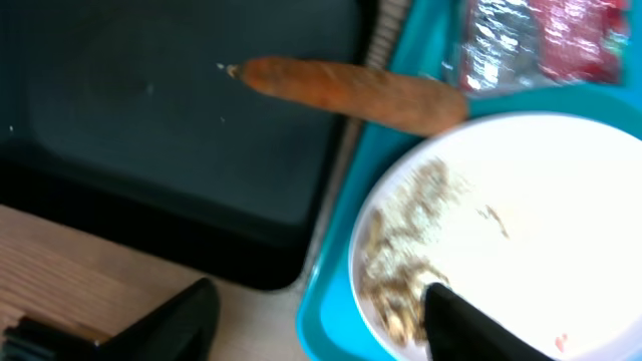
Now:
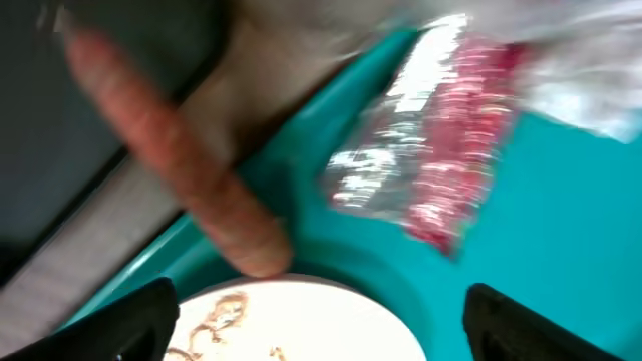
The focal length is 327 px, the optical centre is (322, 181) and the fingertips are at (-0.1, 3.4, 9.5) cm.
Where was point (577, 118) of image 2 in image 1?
out of view
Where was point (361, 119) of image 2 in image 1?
[459, 8]
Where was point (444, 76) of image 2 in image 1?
out of view
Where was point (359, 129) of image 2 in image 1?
[461, 19]
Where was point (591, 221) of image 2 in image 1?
out of view
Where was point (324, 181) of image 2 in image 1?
[452, 77]
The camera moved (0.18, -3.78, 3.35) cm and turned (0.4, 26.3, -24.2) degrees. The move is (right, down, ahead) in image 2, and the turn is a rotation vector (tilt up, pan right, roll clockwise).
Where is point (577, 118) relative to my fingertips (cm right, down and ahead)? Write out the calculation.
In image 1: out of view, so can't triangulate
Depth by eye: about 15.3 cm
Right of the camera: about 12.1 cm
Down from the camera: about -3.0 cm
From the fingertips = (right, down, depth) - fingertips = (12.1, -3.0, 15.3) - (-0.1, 3.4, 9.5) = (12.2, -6.4, 5.8) cm
Is that point where the fingertips would close? no
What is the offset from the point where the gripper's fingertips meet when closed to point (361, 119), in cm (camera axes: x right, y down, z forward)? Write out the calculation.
In image 1: (459, 8)
Lens distortion: small
Without the rotation = (459, 8) rotated by (-0.4, -26.3, 24.2) degrees = (356, 64)
Parallax in y = 64 - 119 = -55 px
Pixels from centre = 64 - 181 = -117 px
Depth = (focal length * move down - pixels from centre * move ahead) / parallax = (327 * (-3.78) - (-117) * 3.35) / (-55) = (-1236.06 - (-391.95)) / (-55) = -844.11 / (-55) = 15.3 cm
Right of the camera = (x - centre x) * depth / focal length = (361 - 322) * 15.3 / 327 = 1.8 cm
Down from the camera = (y - centre y) * depth / focal length = (119 - 181) * 15.3 / 327 = -2.9 cm
From the fingertips = (right, down, depth) - fingertips = (1.8, -2.9, 15.3) - (-0.1, 3.4, 9.5) = (1.9, -6.3, 5.8) cm
Is that point where the fingertips would close? no
